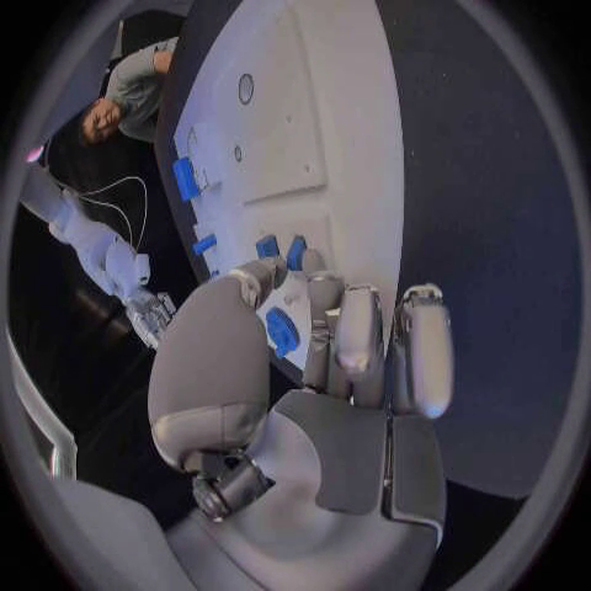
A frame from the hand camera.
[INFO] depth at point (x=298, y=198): 12.6 centimetres.
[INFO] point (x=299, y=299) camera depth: 18.8 centimetres.
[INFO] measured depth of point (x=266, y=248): 14.8 centimetres.
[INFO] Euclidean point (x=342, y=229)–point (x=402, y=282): 5.2 centimetres.
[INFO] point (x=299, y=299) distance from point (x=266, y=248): 6.3 centimetres.
